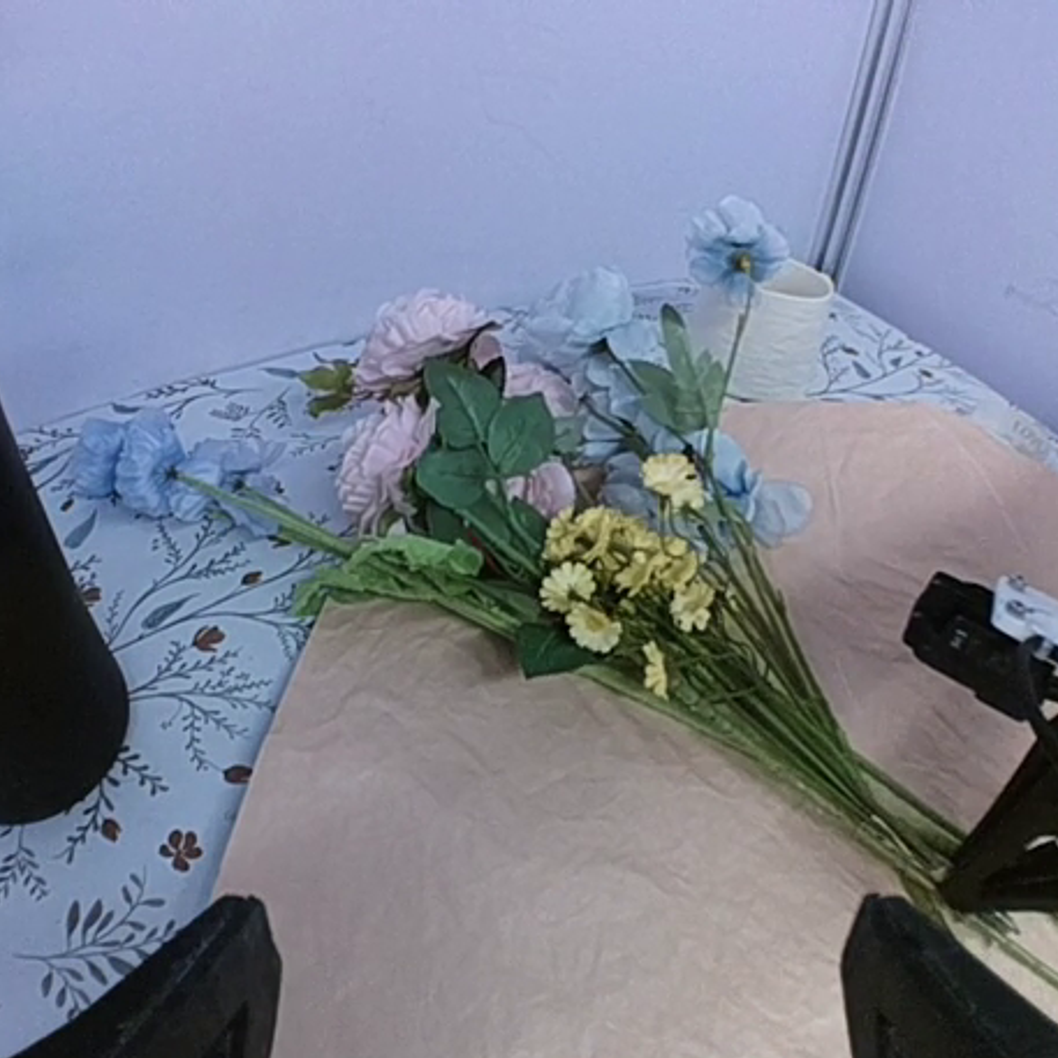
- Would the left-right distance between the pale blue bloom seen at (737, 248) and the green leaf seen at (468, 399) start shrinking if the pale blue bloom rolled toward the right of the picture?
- No
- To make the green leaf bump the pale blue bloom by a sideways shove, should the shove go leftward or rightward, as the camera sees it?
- Rightward
